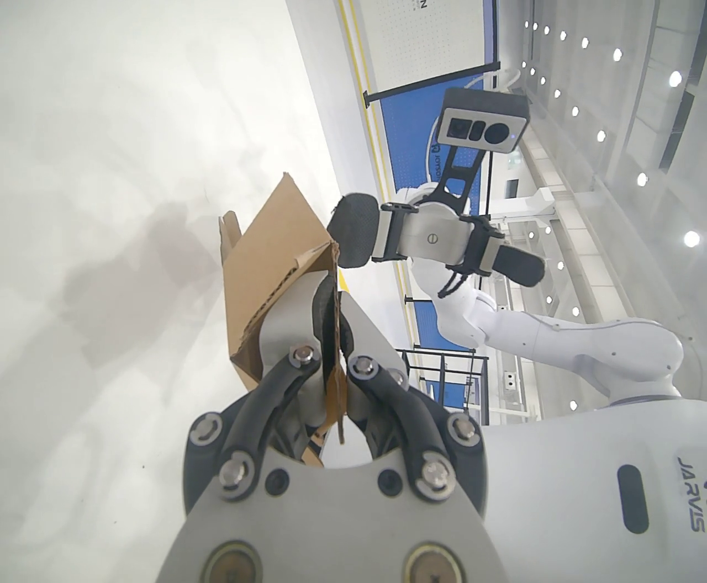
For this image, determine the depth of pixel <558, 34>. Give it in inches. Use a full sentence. Measured from the camera, pixel <558, 34> is 158.3 inches away.
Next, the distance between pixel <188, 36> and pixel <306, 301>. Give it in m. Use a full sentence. The real-world distance between pixel <188, 36> and pixel <306, 301> is approximately 0.328 metres.
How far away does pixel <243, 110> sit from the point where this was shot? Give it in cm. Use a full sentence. Pixel <243, 110> has a depth from the camera of 32.0 centimetres.
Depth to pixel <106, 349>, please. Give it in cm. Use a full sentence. The estimated depth of pixel <106, 349> from the camera is 19.5 centimetres.
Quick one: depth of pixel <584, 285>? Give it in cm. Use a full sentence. The depth of pixel <584, 285> is 420.8 centimetres.
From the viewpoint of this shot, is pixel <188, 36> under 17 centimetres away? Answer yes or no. no
